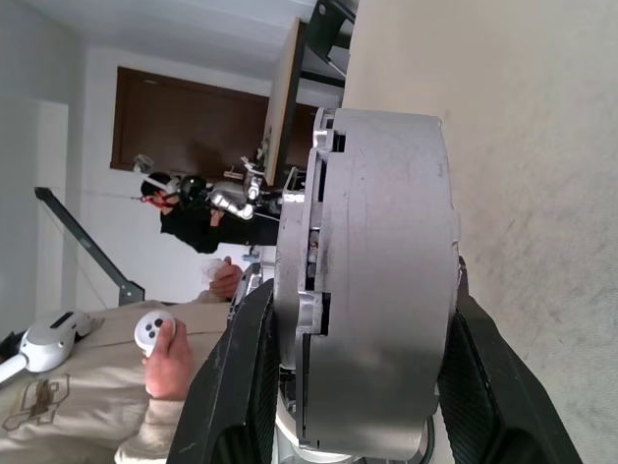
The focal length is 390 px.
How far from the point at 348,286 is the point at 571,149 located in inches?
6.97

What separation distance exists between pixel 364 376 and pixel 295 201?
3.9 cm

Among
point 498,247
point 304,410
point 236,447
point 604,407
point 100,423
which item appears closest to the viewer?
point 236,447

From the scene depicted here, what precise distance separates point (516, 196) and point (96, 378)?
2.500 feet

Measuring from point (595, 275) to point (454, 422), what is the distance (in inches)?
5.45

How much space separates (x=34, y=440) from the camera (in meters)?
0.623

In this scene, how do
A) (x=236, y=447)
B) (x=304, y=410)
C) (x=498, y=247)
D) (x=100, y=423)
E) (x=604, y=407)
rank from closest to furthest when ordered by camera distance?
(x=236, y=447) → (x=304, y=410) → (x=604, y=407) → (x=498, y=247) → (x=100, y=423)

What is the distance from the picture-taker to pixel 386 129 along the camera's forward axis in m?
0.091

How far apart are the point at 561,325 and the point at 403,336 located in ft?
0.499

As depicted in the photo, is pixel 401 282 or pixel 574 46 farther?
pixel 574 46

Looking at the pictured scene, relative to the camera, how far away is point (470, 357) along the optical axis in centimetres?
7.0

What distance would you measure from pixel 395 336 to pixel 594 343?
144 mm

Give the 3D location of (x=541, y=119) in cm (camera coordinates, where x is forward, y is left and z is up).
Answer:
(21.3, -12.7, 6.2)

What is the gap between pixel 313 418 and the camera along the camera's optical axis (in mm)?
84

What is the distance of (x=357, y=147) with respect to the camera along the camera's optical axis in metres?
0.087

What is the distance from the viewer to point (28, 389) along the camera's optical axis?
0.683 m

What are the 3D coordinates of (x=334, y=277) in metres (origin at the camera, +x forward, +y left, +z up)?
(0.075, -0.005, -0.009)

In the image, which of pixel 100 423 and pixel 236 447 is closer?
pixel 236 447

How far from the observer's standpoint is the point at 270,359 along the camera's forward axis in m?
0.078

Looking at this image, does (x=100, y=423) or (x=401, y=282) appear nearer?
(x=401, y=282)

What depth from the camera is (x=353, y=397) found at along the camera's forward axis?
0.265 ft

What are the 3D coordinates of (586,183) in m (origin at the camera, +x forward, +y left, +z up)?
(0.183, -0.130, 0.023)

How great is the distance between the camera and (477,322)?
76 millimetres
